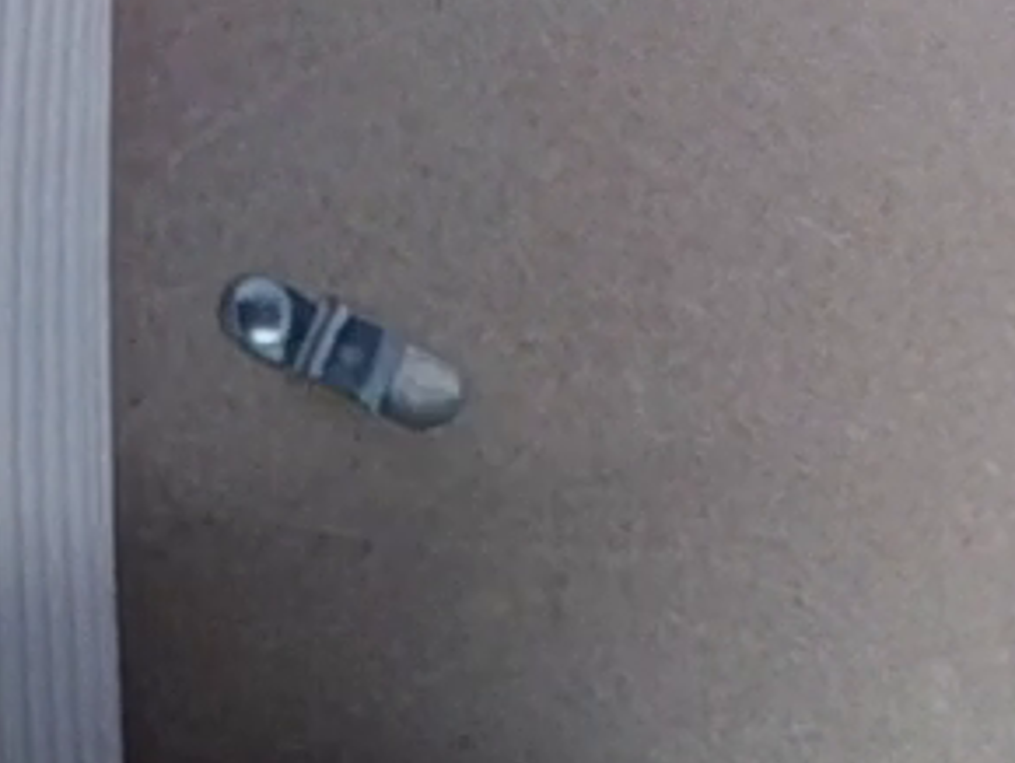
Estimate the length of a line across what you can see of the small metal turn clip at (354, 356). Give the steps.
Physical size ≈ 2.7 cm
Endpoints: (226, 298), (461, 406)
Size in pixels = √((461 - 226)² + (406 - 298)²) = 259 px
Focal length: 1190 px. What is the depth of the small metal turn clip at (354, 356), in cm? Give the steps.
Depth = focal length · physical size / size in pixels = 1190 · 2.7 / 259 = 12.4 cm
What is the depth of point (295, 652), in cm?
11.9
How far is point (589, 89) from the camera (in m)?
0.14
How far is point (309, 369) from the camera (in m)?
0.12
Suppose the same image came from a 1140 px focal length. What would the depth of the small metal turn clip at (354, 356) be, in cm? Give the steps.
Depth = focal length · physical size / size in pixels = 1140 · 2.7 / 259 = 11.9 cm
